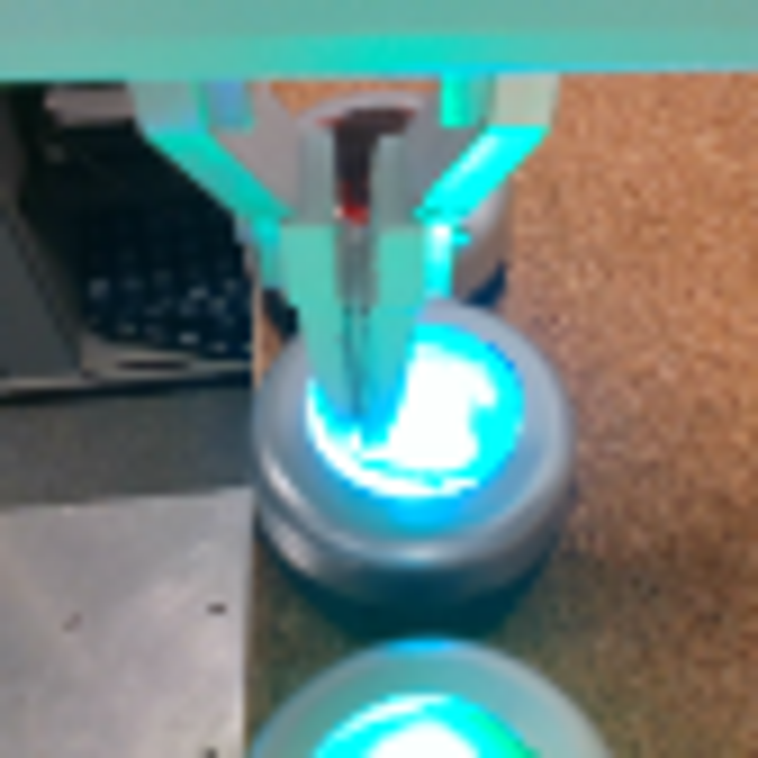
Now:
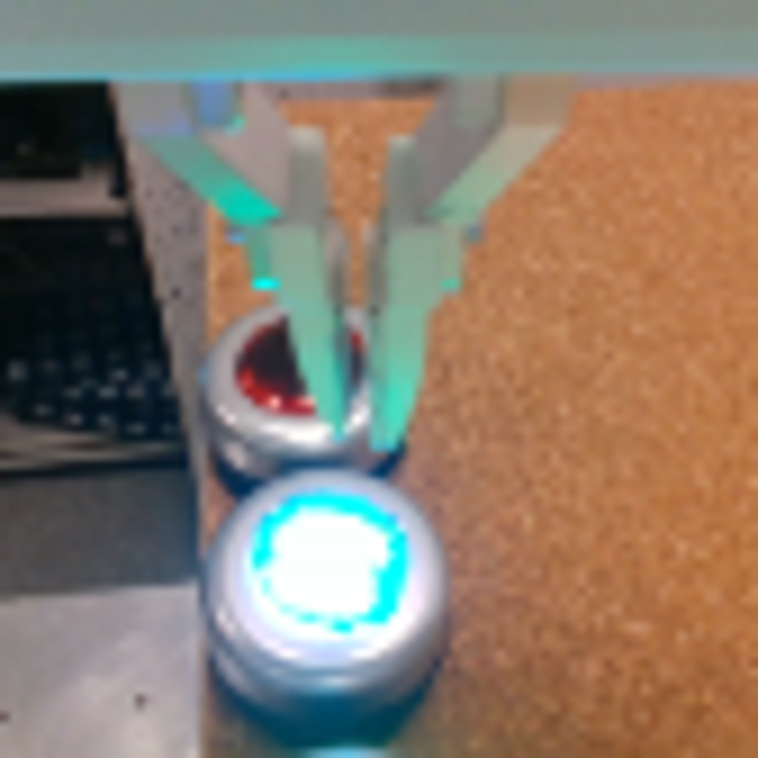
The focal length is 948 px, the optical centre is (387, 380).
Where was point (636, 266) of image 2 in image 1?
out of view
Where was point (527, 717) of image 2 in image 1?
[674, 610]
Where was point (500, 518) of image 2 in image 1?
[631, 368]
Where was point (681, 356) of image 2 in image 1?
out of view
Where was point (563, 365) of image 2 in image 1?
[709, 186]
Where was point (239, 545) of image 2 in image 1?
[294, 382]
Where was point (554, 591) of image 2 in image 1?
[705, 455]
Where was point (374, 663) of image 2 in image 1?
[473, 530]
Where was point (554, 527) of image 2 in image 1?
[703, 379]
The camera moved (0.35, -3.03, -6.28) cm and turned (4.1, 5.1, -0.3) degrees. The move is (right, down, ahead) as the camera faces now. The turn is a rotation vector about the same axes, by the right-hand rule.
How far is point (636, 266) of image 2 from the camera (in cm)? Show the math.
Same point in image 1: out of view, so can't triangulate
Estimated depth ≈ 38.7 cm
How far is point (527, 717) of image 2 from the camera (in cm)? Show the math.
Same point in image 1: (674, 610)
Lens distortion: small
Corrected for the turn = (674, 610) rotated by (-4.1, -5.1, 0.3) degrees = (587, 678)
Shift in x = 587 - 527 = 60 px
Pixels from centre = 587 - 387 = 200 px
Depth = (focal length × move right - pixels from centre × move ahead) / shift = (948 × 0.35 - 200 × (-6.28)) / 60 = (331.8 - (-1256)) / 60 = 1587.8 / 60 = 26.5 cm
